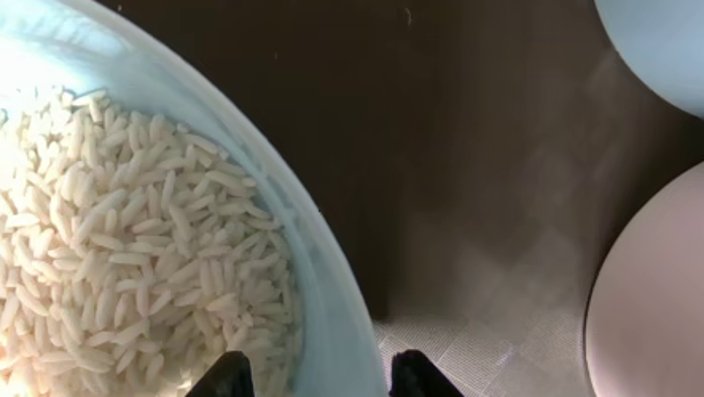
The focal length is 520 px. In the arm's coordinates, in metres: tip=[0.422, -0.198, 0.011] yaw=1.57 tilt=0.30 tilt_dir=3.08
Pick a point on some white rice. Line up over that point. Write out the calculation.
White rice: pixel (93, 271)
Going straight down, the gripper lands at: (316, 364)
Error right in the picture ≈ -0.041 m
Error up in the picture ≈ 0.019 m
Picture right, in the arm's axes = (cos(yaw), sin(yaw)) = (cos(1.57), sin(1.57)) = (0.001, 1.000)
Picture up, in the arm's axes = (-sin(yaw), cos(yaw)) = (-1.000, 0.001)
Move = error right × picture right + error up × picture up = -0.041 × (0.001, 1.000) + 0.019 × (-1.000, 0.001) = (-0.019, -0.041) m
Goal = tip + move = (0.422, -0.198) + (-0.019, -0.041) = (0.403, -0.239) m
Length of the move = √((-0.019)² + (-0.041)²) = 0.045 m
Lined up before moving (within 0.02 m)? 0.045 ≥ 0.02, so no
